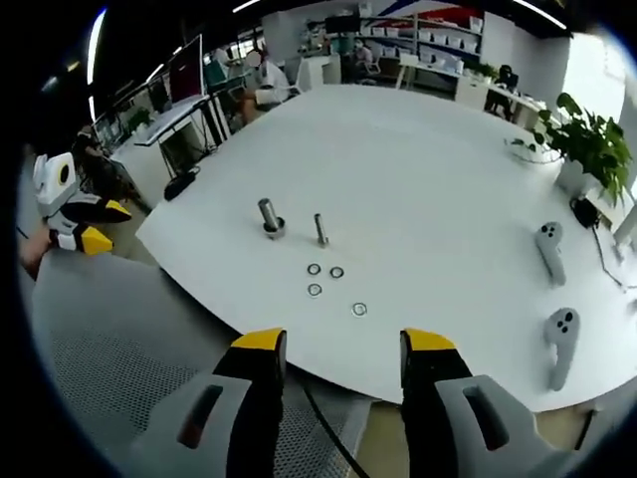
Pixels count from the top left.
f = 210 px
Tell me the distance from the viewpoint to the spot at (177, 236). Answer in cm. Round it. 36 cm.
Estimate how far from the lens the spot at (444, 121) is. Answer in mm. 585 mm.
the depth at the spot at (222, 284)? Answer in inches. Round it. 11 in.
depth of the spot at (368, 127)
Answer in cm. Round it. 55 cm.
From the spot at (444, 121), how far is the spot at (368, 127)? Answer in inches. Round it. 12 in.
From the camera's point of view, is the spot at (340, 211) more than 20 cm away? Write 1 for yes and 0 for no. 1
